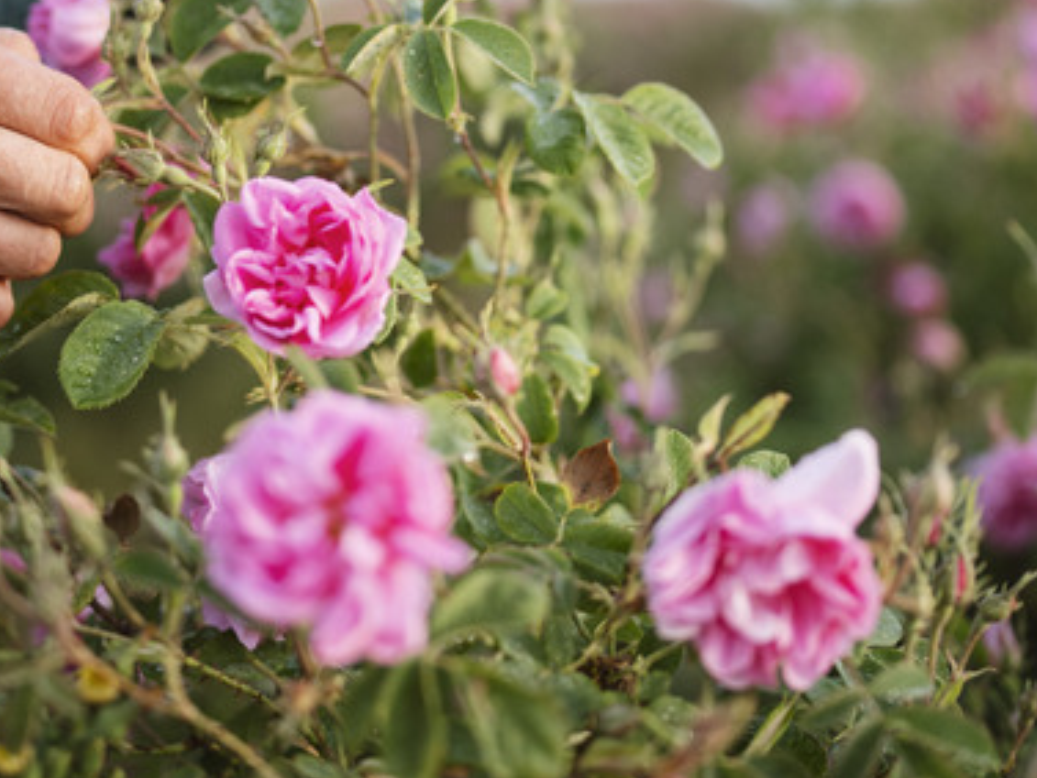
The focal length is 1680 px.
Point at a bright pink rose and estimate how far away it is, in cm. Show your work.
Location: (336, 526)
Edges: (298, 405), (380, 661)
Span in the image = √((380 - 298)² + (661 - 405)²) = 269 px
Physical span ≈ 6.2 cm
Depth = focal length · physical span / span in the image = 1680 · 6.2 / 269 = 38.7 cm
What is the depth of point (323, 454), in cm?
38.3
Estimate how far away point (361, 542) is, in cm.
38.3
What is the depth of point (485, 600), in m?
0.416
